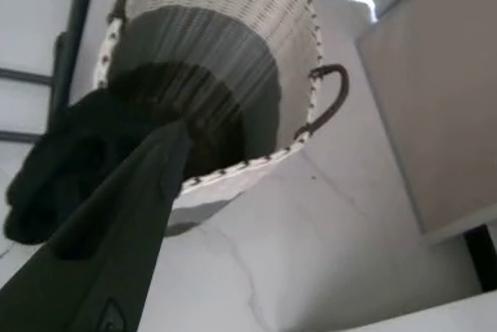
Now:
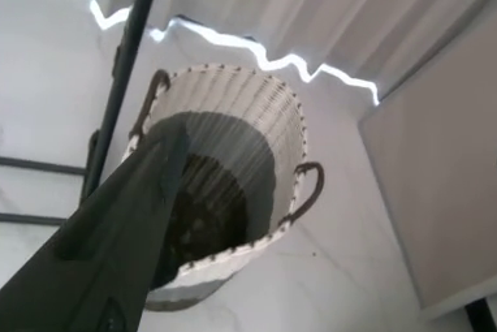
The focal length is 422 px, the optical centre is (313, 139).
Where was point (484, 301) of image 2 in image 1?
[485, 227]
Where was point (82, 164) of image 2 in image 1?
[48, 72]
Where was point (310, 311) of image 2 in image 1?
[311, 237]
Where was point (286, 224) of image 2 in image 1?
[305, 135]
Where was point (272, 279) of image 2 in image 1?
[270, 203]
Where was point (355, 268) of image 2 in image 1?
[356, 193]
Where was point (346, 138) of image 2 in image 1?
[344, 57]
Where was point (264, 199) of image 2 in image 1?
[266, 113]
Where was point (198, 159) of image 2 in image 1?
[186, 69]
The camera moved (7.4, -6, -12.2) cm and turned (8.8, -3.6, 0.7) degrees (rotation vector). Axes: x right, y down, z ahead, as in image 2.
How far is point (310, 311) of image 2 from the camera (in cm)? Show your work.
Same point in image 1: (311, 237)
Lens distortion: small
Corrected for the turn = (311, 237) rotated by (-8.8, 3.6, -0.7) degrees = (340, 309)
Disparity in x = 340 − 310 = 30 px
Pixels from centre = 340 − 313 = 27 px
Depth = (focal length × move right − pixels from centre × move ahead) / disparity = (422 × 7.4 − 27 × (-12.2)) / 30 = (3122.8 − (-329.4)) / 30 = 3452.2 / 30 = 115.1 cm
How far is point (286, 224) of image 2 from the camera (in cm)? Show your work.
Same point in image 1: (305, 135)
Lens distortion: small
Corrected for the turn = (305, 135) rotated by (-8.8, 3.6, -0.7) degrees = (332, 200)
Disparity in x = 332 − 286 = 46 px
Pixels from centre = 332 − 313 = 19 px
Depth = (focal length × move right − pixels from centre × move ahead) / disparity = (422 × 7.4 − 19 × (-12.2)) / 46 = (3122.8 − (-231.8)) / 46 = 3354.6 / 46 = 72.9 cm
